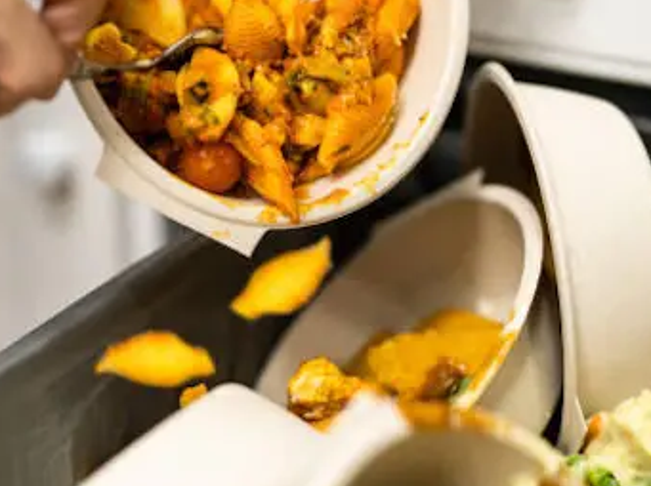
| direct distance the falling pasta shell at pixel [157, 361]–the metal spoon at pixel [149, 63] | 125 mm |
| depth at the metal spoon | 818 mm |
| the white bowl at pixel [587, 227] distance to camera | 863 mm |
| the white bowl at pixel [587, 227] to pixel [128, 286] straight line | 190 mm |
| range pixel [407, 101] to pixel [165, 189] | 113 mm |
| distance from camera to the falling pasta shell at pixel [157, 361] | 858 mm |
